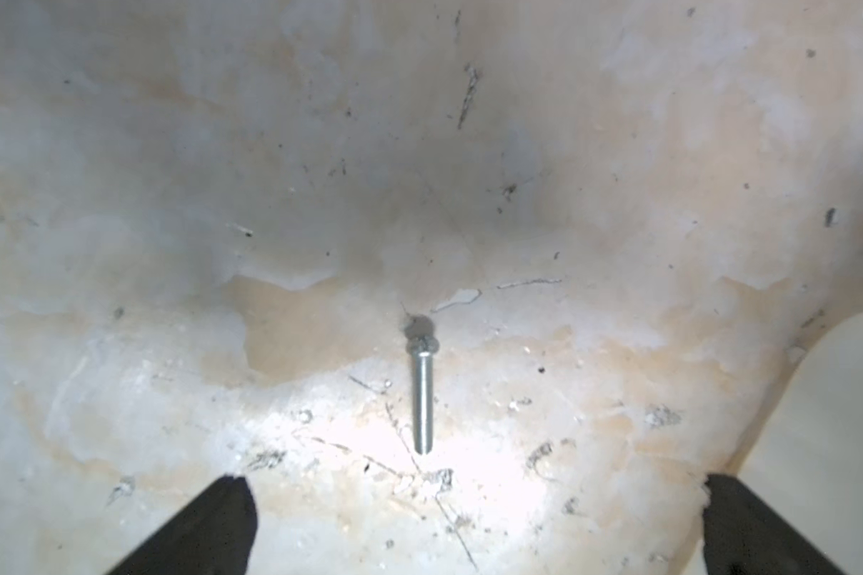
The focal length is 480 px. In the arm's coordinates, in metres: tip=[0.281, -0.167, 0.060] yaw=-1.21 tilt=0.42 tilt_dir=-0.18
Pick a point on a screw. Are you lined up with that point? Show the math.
Screw: pixel (424, 346)
Where the gripper would land: (451, 387)
Offset right in the picture ~ -0.009 m
Offset up in the picture ~ 0.014 m
Picture right, in the arm's axes = (cos(yaw), sin(yaw)) = (cos(-1.21), sin(-1.21)) = (0.353, -0.936)
Picture up, in the arm's axes = (-sin(yaw), cos(yaw)) = (0.936, 0.353)
Move = offset right * picture right + offset up * picture up = -0.009 * (0.353, -0.936) + 0.014 * (0.936, 0.353) = (0.010, 0.013) m
Target = tip + move = (0.281, -0.167) + (0.010, 0.013) = (0.291, -0.154) m
Distance to move = sqrt(0.010**2 + 0.013**2) = 0.016 m
Lined up (within 0.02 m)? 0.016 < 0.02, so yes
